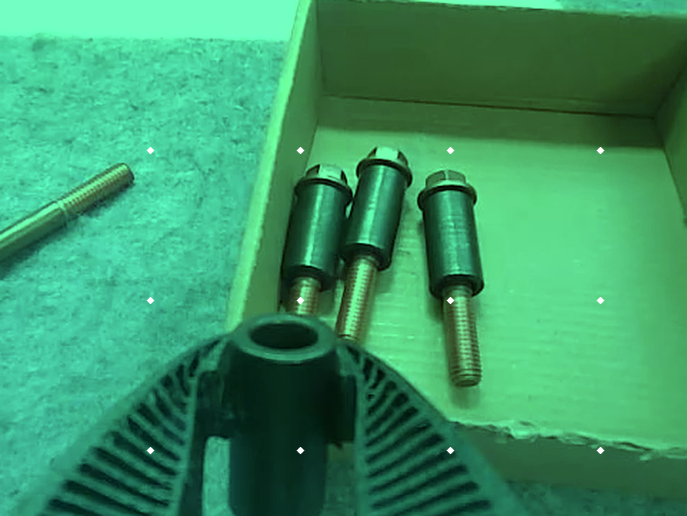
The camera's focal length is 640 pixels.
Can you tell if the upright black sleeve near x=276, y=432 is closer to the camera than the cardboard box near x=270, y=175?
Yes.
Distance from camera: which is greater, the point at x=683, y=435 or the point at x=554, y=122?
When the point at x=683, y=435 and the point at x=554, y=122 are compared by camera distance, the farther is the point at x=554, y=122.
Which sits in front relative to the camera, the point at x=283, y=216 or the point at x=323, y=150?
Weighing the point at x=283, y=216 against the point at x=323, y=150 for camera distance, the nearer is the point at x=283, y=216.
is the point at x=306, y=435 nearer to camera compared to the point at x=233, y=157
Yes.
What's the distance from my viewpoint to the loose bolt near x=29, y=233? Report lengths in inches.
The loose bolt near x=29, y=233 has a depth from the camera of 8.8 inches.
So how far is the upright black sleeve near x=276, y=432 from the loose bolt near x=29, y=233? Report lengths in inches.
The actual distance between the upright black sleeve near x=276, y=432 and the loose bolt near x=29, y=233 is close to 6.0 inches.
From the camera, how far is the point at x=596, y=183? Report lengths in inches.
As far as I can tell, the point at x=596, y=183 is 9.8 inches from the camera.
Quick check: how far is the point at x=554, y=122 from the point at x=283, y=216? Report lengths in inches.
The distance separating the point at x=554, y=122 and the point at x=283, y=216 is roughly 5.0 inches.
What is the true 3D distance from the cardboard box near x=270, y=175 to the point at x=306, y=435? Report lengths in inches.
Taking depth into account, the cardboard box near x=270, y=175 and the point at x=306, y=435 are 3.5 inches apart.
